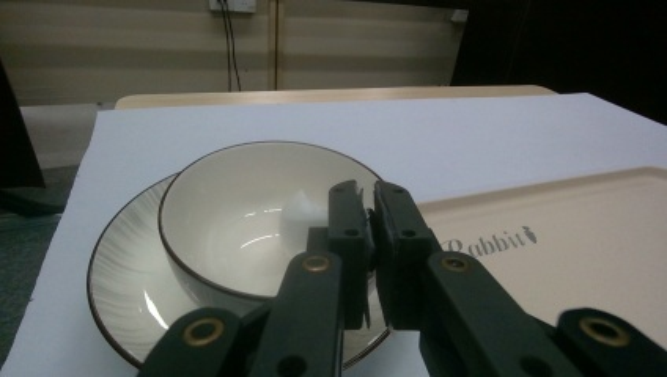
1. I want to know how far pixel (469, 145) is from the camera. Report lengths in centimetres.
The depth is 40.5 centimetres.
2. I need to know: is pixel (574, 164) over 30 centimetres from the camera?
yes
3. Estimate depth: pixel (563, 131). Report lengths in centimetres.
47.5 centimetres or so.
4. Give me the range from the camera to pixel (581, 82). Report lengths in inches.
Depth: 47.9 inches.
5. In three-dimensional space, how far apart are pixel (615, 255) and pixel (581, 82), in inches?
My estimate is 48.6 inches.
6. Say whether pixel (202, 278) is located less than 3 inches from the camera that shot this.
no
